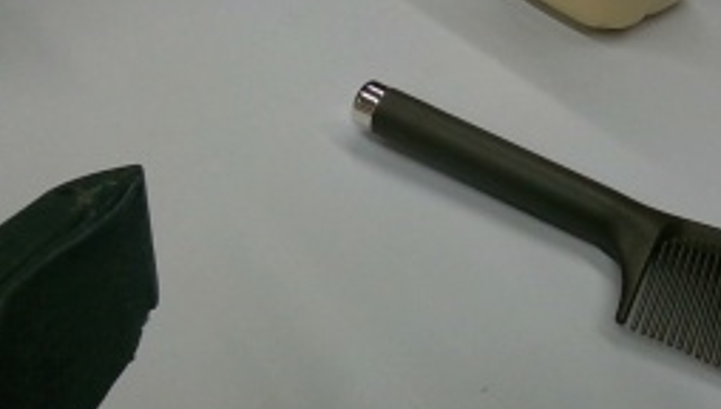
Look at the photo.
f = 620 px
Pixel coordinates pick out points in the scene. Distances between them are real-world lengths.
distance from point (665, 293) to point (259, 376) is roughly 12 centimetres
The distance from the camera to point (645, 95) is 25 centimetres.
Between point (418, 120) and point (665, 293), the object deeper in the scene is point (418, 120).
